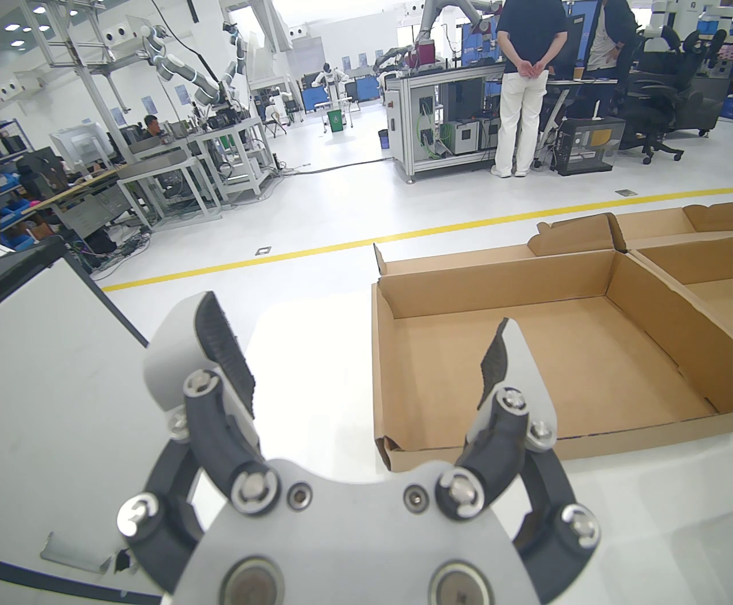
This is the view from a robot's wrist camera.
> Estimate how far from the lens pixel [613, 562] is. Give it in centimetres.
Around 16.9 centimetres.
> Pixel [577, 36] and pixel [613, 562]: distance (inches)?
Around 133.1 inches.
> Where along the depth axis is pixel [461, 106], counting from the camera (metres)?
Around 2.709 metres.
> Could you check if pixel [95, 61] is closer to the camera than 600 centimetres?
Yes.
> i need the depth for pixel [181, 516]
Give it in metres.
Around 0.064 metres.
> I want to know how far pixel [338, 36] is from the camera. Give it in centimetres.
Around 492.3 centimetres.
